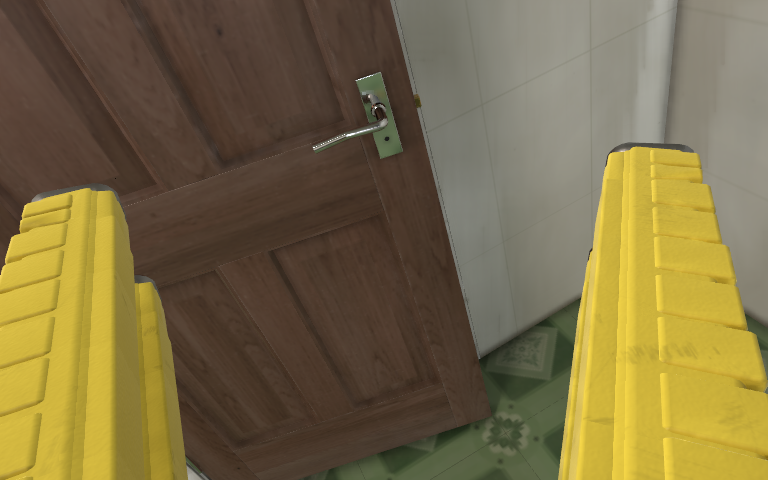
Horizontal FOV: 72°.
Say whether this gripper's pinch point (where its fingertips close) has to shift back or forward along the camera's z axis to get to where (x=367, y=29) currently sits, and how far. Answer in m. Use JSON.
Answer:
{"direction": "forward", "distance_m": 0.634}

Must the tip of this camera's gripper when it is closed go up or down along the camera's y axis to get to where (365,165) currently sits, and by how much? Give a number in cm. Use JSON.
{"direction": "up", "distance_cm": 12.7}

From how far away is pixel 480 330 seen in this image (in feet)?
5.214

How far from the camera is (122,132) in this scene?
2.680 ft

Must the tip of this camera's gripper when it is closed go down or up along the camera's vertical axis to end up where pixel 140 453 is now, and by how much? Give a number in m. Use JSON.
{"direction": "down", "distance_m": 0.035}

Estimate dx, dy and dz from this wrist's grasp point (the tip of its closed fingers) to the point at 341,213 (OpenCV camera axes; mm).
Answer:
(-73, -46, 828)

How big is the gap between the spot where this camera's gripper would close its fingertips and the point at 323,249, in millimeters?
887

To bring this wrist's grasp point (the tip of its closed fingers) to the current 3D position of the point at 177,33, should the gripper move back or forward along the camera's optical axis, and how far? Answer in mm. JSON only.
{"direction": "forward", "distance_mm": 594}

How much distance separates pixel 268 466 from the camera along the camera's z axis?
1.447 metres

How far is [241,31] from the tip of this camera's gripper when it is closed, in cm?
70.2

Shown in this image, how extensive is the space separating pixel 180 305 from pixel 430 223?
51.6cm

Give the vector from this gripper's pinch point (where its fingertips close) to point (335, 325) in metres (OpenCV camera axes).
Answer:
(-0.101, 0.190, 1.014)

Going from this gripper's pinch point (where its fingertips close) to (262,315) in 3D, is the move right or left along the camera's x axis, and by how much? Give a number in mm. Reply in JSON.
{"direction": "left", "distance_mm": 246}

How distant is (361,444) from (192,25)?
115.1 cm

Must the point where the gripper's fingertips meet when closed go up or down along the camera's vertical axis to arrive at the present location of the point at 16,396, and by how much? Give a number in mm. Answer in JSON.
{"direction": "down", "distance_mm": 25}

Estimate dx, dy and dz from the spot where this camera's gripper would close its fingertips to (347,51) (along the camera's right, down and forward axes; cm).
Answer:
(-5.0, -28.0, 64.8)

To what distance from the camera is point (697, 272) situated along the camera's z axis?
0.089 m

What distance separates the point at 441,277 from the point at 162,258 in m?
0.551

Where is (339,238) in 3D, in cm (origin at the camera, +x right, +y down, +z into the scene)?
(-8.6, -0.3, 102.0)

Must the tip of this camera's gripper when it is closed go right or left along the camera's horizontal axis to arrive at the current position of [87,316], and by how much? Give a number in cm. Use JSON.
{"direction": "left", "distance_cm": 4.7}
